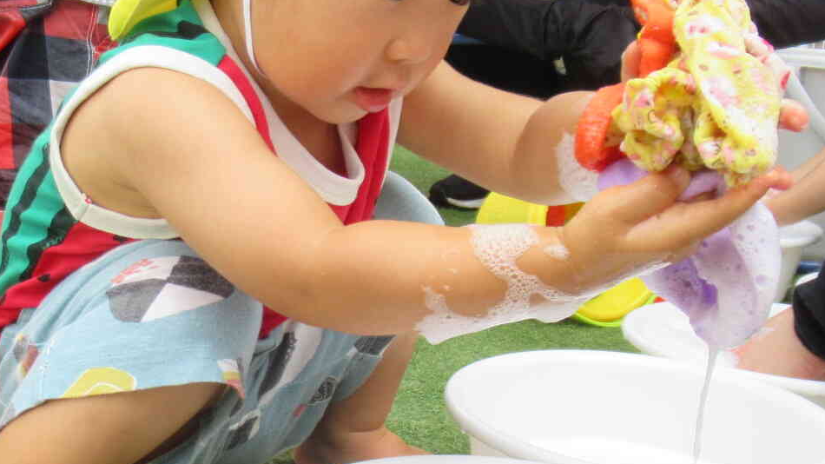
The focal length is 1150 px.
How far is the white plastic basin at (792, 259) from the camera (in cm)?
213.1
